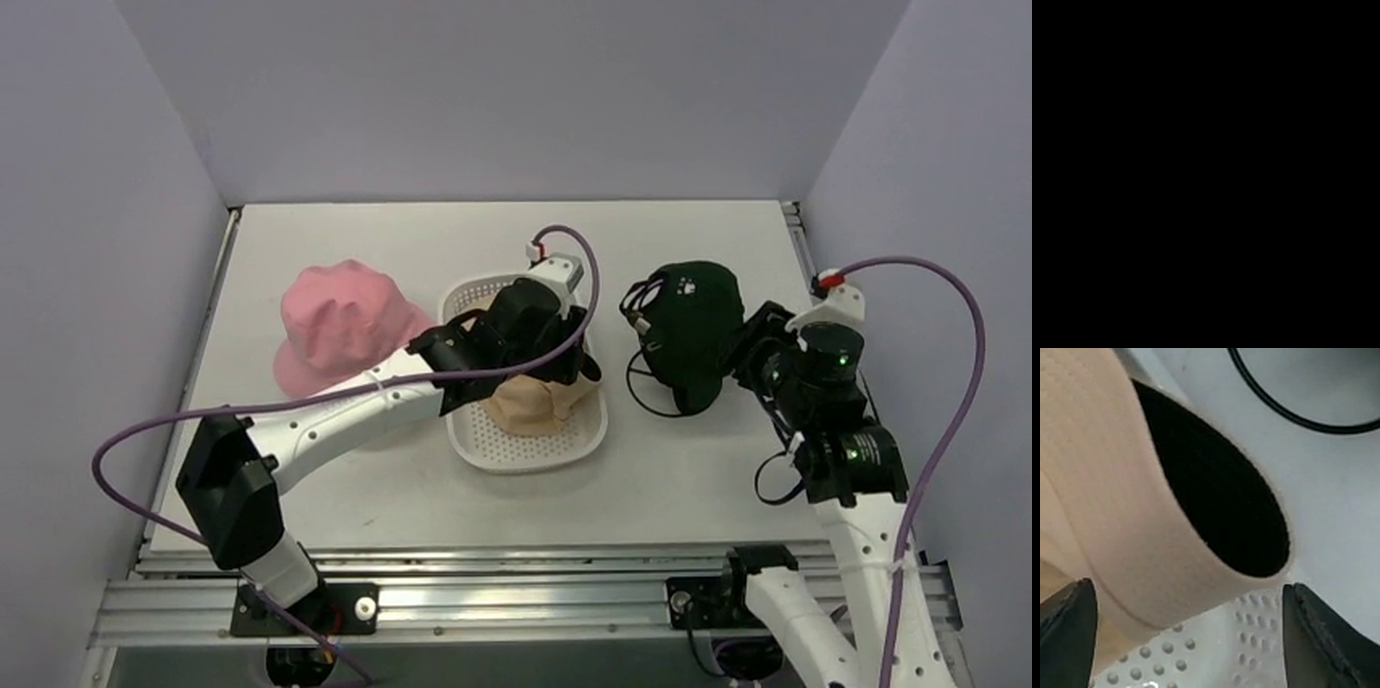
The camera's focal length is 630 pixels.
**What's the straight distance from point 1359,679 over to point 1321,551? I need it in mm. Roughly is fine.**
roughly 276 mm

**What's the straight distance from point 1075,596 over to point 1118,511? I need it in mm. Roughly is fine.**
roughly 84 mm

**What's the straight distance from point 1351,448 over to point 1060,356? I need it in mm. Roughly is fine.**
roughly 200 mm

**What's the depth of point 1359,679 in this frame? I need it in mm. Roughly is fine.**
That's 87 mm.

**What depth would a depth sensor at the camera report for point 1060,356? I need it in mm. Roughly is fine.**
It's about 223 mm away.

